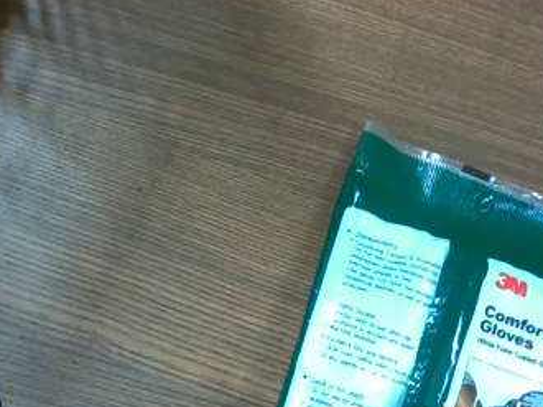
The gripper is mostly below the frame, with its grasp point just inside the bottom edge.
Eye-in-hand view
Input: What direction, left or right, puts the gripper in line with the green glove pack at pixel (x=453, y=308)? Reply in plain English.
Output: Relative to the gripper, the green glove pack at pixel (x=453, y=308) is on the right.
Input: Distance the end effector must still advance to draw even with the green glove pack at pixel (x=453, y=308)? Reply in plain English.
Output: The green glove pack at pixel (x=453, y=308) lies ahead of the gripper tips, along the gripper axis, by 12.4 cm.
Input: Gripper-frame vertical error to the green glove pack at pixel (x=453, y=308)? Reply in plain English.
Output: In the gripper frame, the vertical correction needed to align with the green glove pack at pixel (x=453, y=308) is 7.6 cm down.
